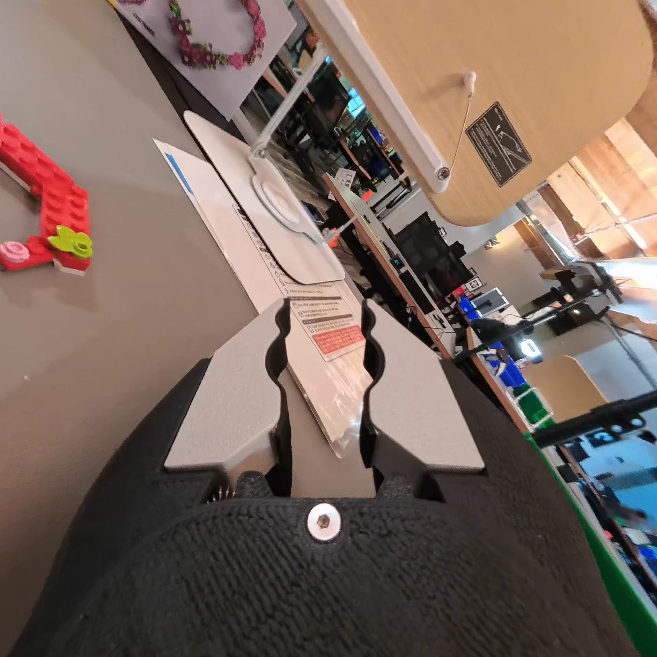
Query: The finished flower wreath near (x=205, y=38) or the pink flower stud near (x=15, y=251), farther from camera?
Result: finished flower wreath
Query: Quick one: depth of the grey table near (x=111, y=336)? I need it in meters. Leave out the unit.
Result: 0.124
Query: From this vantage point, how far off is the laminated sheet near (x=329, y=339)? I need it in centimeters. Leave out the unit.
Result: 27.3
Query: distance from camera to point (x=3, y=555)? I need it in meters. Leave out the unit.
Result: 0.074
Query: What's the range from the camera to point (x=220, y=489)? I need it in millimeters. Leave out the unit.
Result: 63
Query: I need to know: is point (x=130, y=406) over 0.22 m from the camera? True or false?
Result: False.
